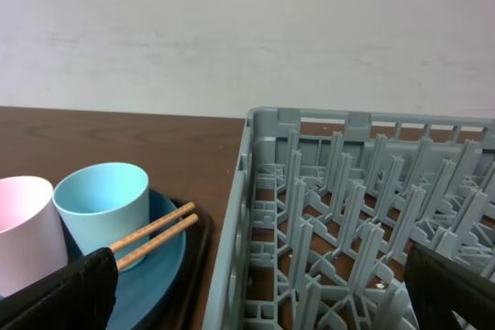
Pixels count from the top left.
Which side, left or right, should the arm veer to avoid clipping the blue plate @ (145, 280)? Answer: right
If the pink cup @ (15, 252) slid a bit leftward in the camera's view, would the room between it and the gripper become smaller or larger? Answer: larger
